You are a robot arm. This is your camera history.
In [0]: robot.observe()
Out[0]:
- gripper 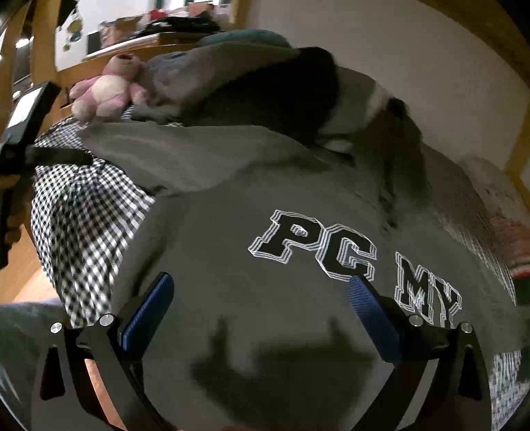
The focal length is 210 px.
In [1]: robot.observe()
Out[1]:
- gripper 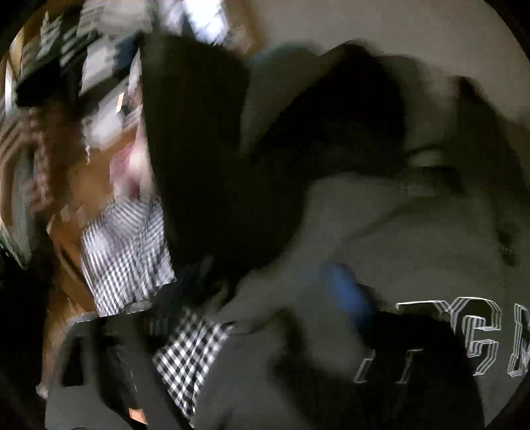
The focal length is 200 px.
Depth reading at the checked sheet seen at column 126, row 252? In this image, the depth of the checked sheet seen at column 126, row 252 is roughly 39.1 centimetres.
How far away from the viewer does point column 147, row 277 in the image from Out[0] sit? The camera's distance to point column 147, row 277 in the image from Out[0] comes out to 20.4 centimetres.
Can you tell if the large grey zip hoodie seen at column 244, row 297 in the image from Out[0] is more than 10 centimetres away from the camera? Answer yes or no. Yes
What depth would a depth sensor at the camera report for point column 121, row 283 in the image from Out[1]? The estimated depth of point column 121, row 283 in the image from Out[1] from the camera is 32.6 centimetres.
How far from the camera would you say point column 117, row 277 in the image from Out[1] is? From where the picture was taken, point column 117, row 277 in the image from Out[1] is about 34.2 centimetres away.
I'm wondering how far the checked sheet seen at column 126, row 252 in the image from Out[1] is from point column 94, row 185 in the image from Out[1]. The Euclidean distance from point column 94, row 185 in the image from Out[1] to the checked sheet seen at column 126, row 252 in the image from Out[1] measures 33.4 centimetres.
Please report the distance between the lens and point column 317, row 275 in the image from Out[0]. In camera coordinates, point column 317, row 275 in the image from Out[0] has a depth of 23.9 centimetres.
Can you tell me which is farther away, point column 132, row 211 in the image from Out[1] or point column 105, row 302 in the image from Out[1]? Of point column 132, row 211 in the image from Out[1] and point column 105, row 302 in the image from Out[1], the one with the larger depth is point column 132, row 211 in the image from Out[1].
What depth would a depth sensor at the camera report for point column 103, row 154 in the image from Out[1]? Seen from the camera, point column 103, row 154 in the image from Out[1] lies at a depth of 54.2 centimetres.
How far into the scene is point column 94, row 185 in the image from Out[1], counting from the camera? From the lens, point column 94, row 185 in the image from Out[1] is about 50.0 centimetres away.
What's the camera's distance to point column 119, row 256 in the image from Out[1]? The camera depth at point column 119, row 256 in the image from Out[1] is 39.0 centimetres.
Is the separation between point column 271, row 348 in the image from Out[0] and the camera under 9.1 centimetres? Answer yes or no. No
